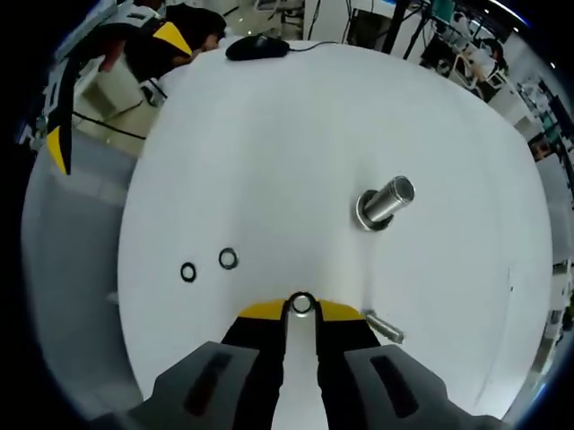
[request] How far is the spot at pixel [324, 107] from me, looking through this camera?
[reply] 19.7 cm
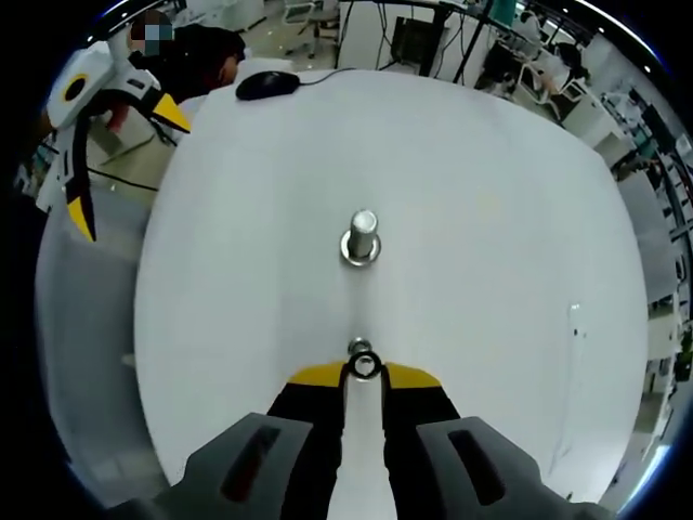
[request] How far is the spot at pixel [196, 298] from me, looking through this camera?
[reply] 19.1 cm
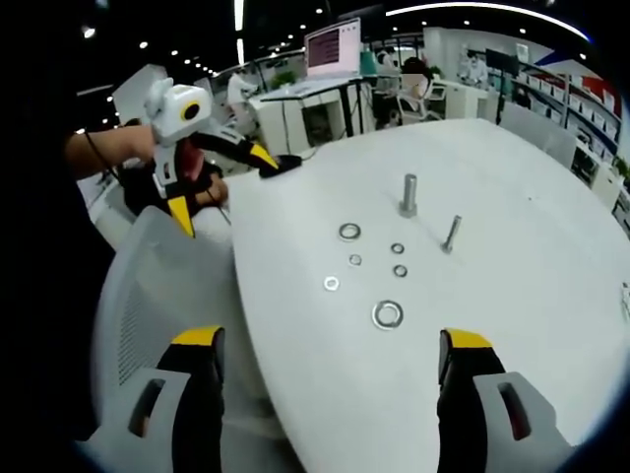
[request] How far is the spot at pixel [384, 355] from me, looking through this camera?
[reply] 18.2 cm
